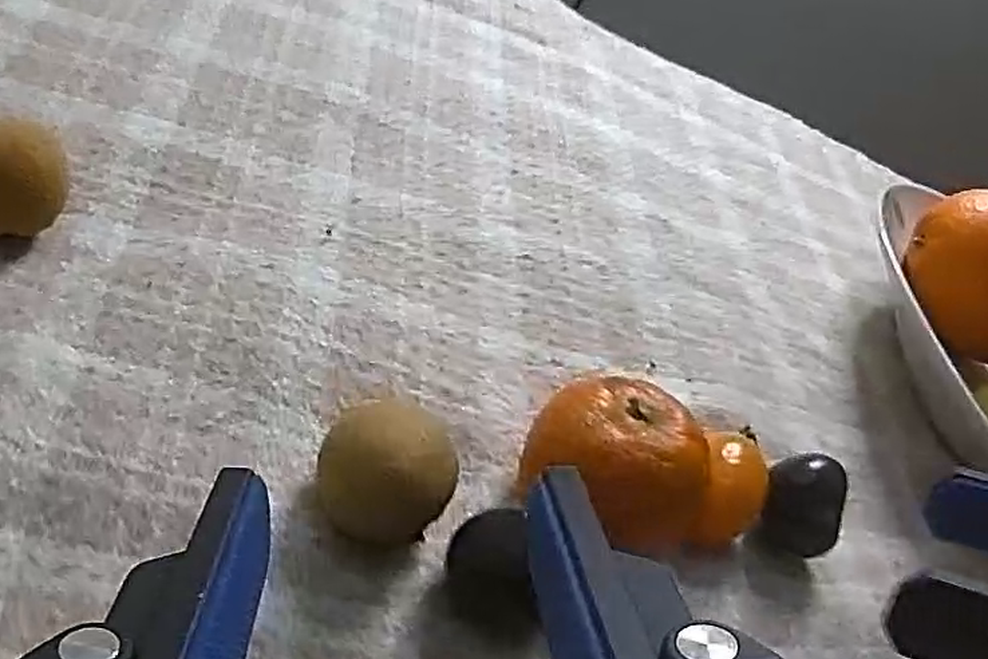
Input: Cropping slivers off the image's upper edge, which object is lost sooner, the brown kiwi near [388, 470] or the lone kiwi near [4, 180]?
1: the brown kiwi
2: the lone kiwi
Output: 2: the lone kiwi
Input: If a robot asked for the item further right, in the camera's view, chose wrongly, which did it take, the lone kiwi near [4, 180] or the brown kiwi near [388, 470]?
1: the lone kiwi
2: the brown kiwi
Output: 1: the lone kiwi
Input: Which way, left or right, should the view swing so the shot moves off the brown kiwi near [388, 470] and onto the lone kiwi near [4, 180]?
1: left
2: right
Output: 1: left
